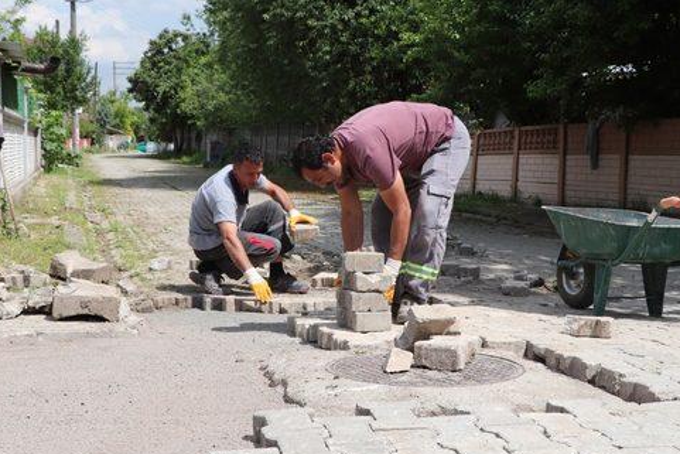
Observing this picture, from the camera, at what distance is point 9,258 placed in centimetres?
962

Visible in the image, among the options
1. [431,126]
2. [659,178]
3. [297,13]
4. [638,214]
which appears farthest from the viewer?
[297,13]

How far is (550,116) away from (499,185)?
6.48 feet

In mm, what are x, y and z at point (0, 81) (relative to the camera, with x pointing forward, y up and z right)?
(16295, 2590, -6033)

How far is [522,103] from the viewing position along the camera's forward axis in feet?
65.8

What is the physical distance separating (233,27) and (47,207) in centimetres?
1011

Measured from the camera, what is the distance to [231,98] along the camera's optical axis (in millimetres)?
38017

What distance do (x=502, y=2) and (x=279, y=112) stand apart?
1137 centimetres

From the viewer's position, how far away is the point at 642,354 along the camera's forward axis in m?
5.41

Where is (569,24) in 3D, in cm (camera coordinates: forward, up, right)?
(1478, 318, 360)

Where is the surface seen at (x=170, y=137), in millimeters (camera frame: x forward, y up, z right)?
(67093, 6492, -12368)

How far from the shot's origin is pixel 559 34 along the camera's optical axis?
49.3 ft

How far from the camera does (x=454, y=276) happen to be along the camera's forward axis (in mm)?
9229

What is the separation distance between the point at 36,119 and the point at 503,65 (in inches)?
553

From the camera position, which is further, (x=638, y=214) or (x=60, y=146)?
(x=60, y=146)

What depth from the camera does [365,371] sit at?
506cm

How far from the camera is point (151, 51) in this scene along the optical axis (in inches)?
2421

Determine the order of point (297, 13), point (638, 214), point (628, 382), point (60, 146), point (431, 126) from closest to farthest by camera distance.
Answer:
point (628, 382), point (431, 126), point (638, 214), point (297, 13), point (60, 146)

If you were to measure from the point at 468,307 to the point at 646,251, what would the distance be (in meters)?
1.37

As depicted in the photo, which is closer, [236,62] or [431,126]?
[431,126]

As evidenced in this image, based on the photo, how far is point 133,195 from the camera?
73.2 ft

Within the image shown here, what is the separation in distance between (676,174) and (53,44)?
30.8 m

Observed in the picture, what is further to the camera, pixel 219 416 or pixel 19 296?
pixel 19 296
